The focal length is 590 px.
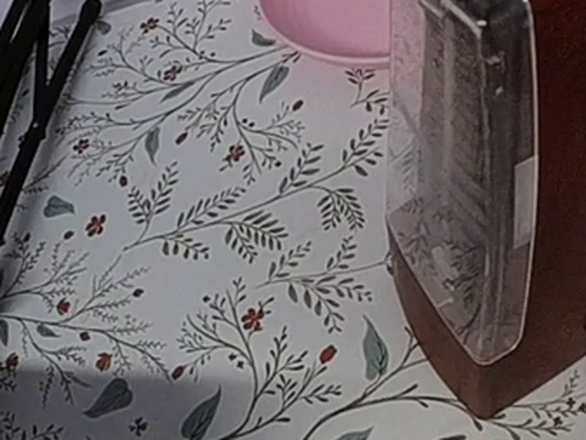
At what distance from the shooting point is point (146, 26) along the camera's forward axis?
0.479 m

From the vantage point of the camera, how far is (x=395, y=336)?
286 mm

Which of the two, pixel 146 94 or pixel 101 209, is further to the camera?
pixel 146 94

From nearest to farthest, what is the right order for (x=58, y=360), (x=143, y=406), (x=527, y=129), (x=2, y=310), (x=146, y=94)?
(x=527, y=129) < (x=143, y=406) < (x=58, y=360) < (x=2, y=310) < (x=146, y=94)

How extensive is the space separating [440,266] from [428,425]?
10.1 cm

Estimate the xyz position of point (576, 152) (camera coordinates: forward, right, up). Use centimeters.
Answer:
(13.6, 7.1, 1.6)

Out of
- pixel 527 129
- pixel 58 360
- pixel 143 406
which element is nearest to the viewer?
pixel 527 129

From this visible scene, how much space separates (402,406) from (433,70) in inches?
7.08

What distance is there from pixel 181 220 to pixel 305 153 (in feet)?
0.285

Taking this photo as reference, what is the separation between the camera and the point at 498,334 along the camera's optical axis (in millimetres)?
188

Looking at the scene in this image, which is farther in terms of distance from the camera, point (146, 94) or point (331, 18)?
point (146, 94)

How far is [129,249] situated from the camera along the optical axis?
368mm

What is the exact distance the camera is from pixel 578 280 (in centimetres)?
18.4

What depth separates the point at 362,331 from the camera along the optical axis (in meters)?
0.293

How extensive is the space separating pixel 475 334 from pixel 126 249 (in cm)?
24.5

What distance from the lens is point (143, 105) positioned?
431 millimetres

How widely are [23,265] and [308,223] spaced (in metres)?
0.213

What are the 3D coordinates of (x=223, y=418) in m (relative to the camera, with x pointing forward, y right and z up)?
(0.293, -0.034, -0.102)

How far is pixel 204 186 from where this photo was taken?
0.372 m

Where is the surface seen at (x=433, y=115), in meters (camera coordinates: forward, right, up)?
(0.150, 0.037, 0.027)

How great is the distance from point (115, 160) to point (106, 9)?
0.198 m

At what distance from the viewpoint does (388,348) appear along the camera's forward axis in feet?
0.930

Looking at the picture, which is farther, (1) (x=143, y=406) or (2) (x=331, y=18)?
(2) (x=331, y=18)
